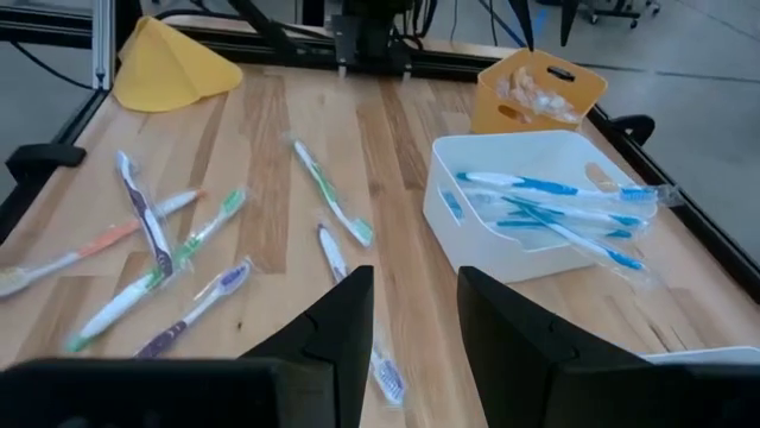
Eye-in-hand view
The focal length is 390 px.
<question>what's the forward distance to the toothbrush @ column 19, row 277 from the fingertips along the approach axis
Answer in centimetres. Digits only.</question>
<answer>16.5</answer>
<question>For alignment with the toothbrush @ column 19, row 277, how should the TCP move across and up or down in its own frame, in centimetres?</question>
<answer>left 29.1, down 9.3</answer>
